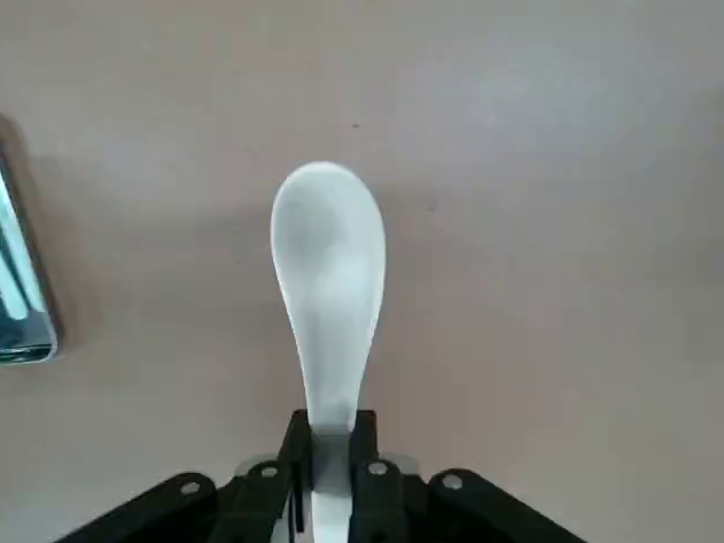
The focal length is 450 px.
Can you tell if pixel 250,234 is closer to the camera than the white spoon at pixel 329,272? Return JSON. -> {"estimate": false}
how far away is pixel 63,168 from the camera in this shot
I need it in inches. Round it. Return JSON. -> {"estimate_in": 18}
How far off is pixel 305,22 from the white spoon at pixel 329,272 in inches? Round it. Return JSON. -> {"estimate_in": 13}
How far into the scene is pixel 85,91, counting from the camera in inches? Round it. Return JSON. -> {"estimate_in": 17}
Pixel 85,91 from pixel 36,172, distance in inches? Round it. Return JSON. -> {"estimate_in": 4}
